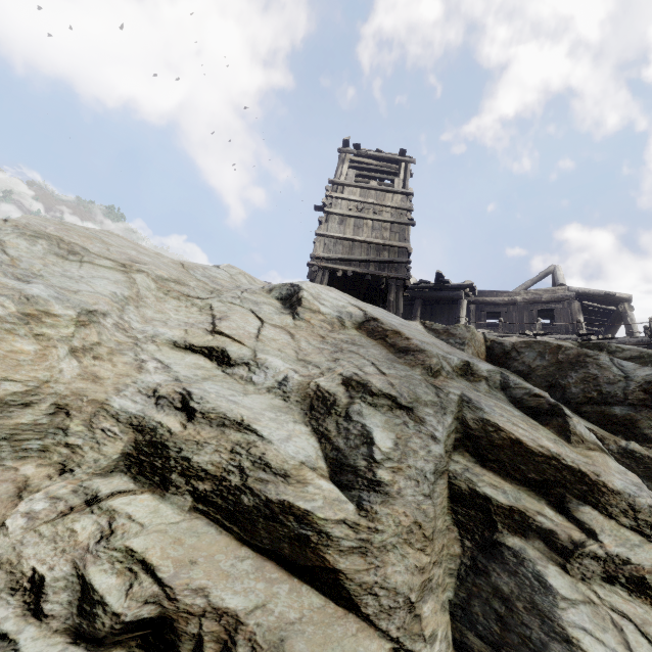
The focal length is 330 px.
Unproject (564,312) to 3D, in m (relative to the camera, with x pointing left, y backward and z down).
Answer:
(-11.86, -16.27, -0.70)

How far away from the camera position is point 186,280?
400 centimetres

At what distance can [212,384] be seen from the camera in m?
2.71

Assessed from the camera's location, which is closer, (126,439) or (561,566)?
(126,439)

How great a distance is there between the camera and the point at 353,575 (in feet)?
7.43

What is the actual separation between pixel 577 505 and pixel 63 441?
440 cm

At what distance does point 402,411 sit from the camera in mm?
2931

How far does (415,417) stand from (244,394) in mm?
1534

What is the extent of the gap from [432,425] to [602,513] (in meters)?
1.80

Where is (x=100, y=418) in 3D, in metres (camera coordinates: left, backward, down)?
(1.67, -2.43, 0.68)

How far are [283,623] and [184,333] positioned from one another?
2377 mm

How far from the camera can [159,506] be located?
2305mm

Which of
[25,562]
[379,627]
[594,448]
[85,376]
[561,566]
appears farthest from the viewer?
[594,448]

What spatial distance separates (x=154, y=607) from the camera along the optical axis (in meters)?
1.92

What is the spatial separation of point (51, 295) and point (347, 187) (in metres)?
12.4

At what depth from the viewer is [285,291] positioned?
4.45 metres

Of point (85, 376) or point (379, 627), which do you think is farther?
point (85, 376)

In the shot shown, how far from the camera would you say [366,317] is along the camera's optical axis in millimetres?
4336

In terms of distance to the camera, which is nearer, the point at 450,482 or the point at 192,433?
the point at 192,433

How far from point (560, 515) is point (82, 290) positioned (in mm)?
4802

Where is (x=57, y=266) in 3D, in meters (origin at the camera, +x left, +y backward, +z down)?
(2.39, -2.91, -0.53)

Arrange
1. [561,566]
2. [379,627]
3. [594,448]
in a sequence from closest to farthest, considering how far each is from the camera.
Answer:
[379,627] < [561,566] < [594,448]

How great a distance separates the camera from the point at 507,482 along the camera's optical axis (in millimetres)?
3236
